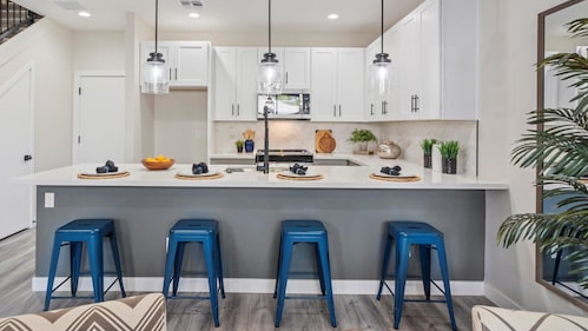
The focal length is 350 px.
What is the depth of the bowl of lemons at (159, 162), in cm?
312.5
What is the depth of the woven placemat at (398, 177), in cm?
268.4
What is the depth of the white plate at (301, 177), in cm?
278.7
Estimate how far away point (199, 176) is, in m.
2.721
